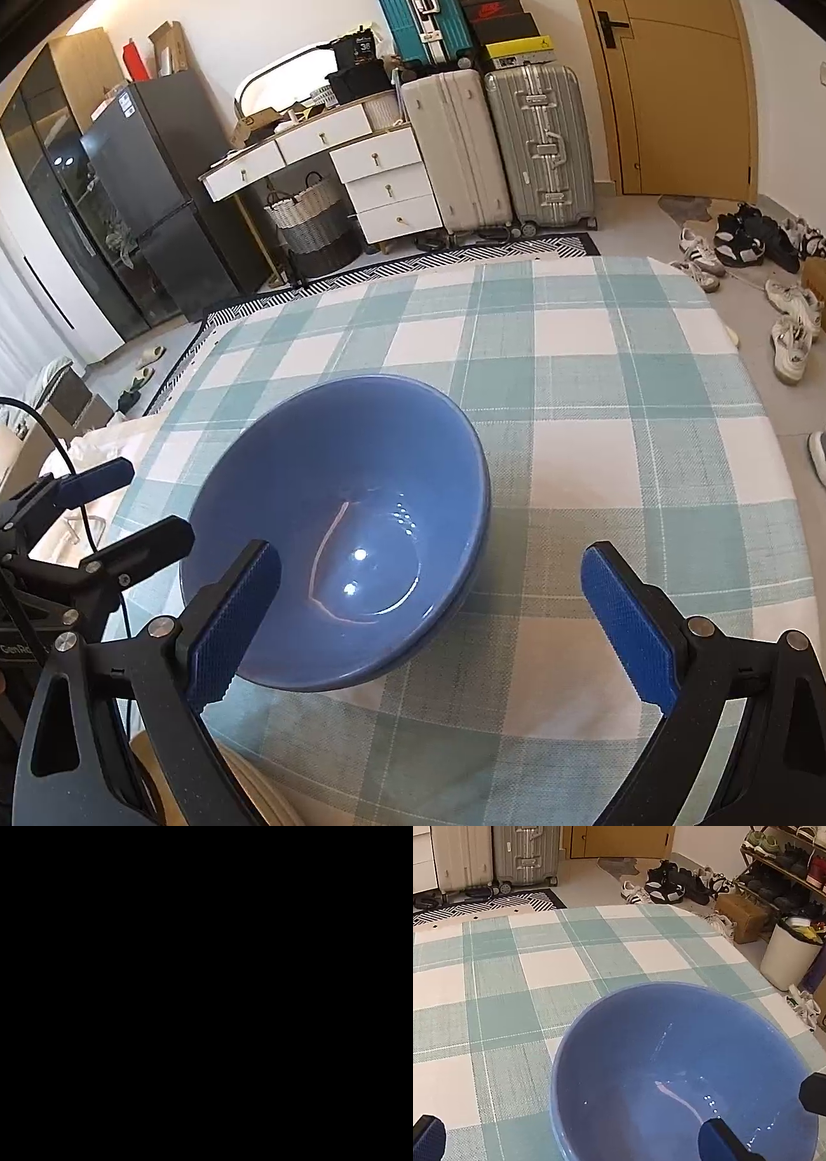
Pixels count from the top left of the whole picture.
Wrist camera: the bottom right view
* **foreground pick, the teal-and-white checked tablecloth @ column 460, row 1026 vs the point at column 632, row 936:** The teal-and-white checked tablecloth @ column 460, row 1026.
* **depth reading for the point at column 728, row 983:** 20.4 inches.
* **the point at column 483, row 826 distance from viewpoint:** 60.8 inches.
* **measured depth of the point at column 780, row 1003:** 20.1 inches.
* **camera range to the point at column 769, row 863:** 69.4 inches.
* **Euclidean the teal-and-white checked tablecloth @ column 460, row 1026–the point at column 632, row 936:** 13.9 inches.
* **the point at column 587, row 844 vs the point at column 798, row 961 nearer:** The point at column 798, row 961.
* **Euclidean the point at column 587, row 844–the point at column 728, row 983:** 94.0 inches.
